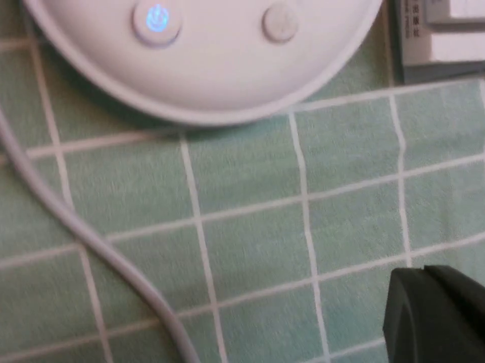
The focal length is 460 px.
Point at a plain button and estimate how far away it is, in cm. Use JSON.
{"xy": [280, 23], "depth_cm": 16.4}
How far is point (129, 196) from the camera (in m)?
0.193
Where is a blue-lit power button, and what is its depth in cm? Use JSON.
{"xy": [157, 19], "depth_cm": 15.5}
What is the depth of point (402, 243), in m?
0.231
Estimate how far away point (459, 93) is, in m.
0.225
